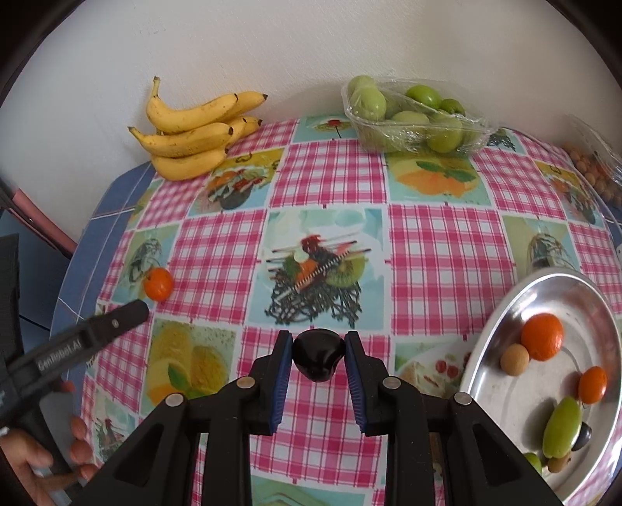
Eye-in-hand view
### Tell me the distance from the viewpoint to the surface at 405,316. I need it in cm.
Roughly 17.5 centimetres from the viewpoint.

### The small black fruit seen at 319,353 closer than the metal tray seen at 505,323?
yes

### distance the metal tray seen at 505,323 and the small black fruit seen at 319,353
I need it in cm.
Looks like 14.3 centimetres.

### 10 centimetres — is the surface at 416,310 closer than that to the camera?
no

